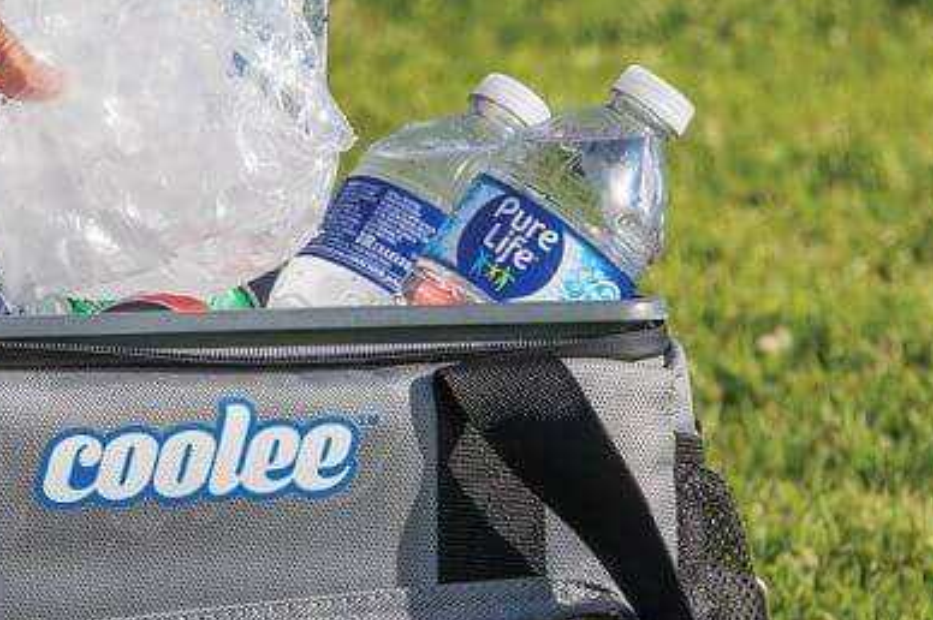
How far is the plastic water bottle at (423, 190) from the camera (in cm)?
459.4
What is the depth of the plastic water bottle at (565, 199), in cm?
476.2
